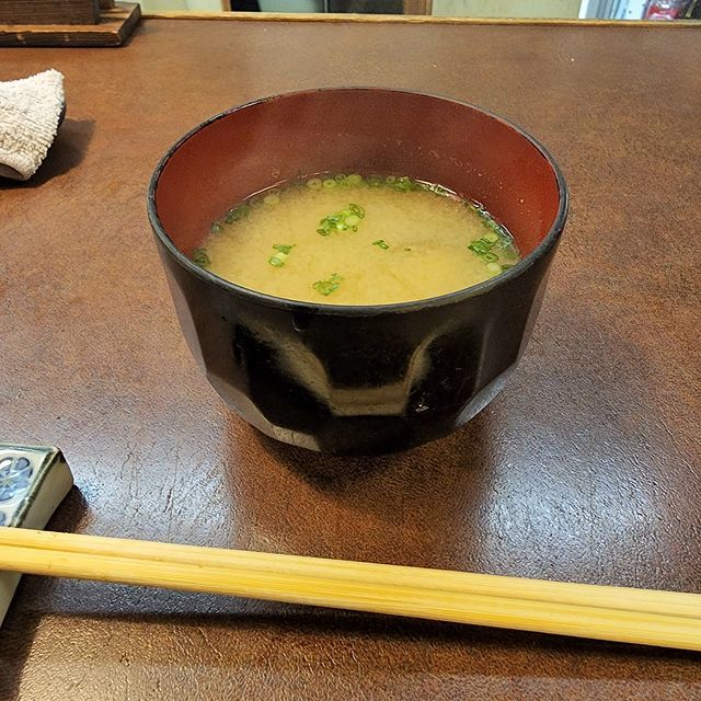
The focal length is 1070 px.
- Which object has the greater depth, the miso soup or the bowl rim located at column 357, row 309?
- the miso soup
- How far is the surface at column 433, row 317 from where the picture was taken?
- 26.2 centimeters
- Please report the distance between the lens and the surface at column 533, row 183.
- 32.0 centimeters
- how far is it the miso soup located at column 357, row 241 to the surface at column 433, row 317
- 8.9 centimeters
